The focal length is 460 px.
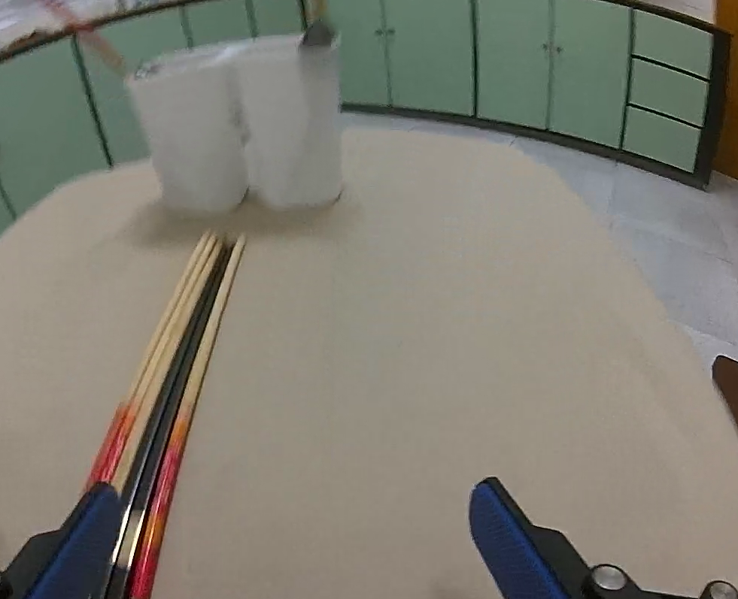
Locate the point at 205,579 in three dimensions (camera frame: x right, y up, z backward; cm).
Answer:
(-5.2, -9.2, -12.5)

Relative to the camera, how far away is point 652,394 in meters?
0.185

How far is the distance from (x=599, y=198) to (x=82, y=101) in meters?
1.828

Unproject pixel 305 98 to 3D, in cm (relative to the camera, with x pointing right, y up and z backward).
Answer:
(-3.6, 13.1, -27.6)

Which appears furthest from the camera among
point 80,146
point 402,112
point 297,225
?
point 402,112

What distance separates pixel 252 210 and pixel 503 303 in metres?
0.195

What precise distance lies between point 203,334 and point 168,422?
2.24 inches

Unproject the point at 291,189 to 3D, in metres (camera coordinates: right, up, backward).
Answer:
(-0.054, 0.080, -0.325)

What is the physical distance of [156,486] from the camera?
0.496ft

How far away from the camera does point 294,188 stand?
0.324 m

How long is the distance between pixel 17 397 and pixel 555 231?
34.7 centimetres

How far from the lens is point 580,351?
20.8cm

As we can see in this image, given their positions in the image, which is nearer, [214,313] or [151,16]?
[214,313]

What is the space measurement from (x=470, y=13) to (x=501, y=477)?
2.184 metres

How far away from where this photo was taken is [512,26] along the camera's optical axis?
68.46 inches

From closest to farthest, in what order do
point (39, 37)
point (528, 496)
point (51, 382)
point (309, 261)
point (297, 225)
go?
point (528, 496), point (51, 382), point (309, 261), point (297, 225), point (39, 37)

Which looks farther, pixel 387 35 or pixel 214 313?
pixel 387 35

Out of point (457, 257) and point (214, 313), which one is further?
point (457, 257)

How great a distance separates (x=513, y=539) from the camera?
84 mm

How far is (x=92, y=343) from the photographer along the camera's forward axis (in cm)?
22.2

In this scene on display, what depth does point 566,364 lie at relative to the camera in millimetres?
202

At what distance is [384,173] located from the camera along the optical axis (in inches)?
14.80

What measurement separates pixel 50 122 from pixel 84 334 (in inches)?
56.03
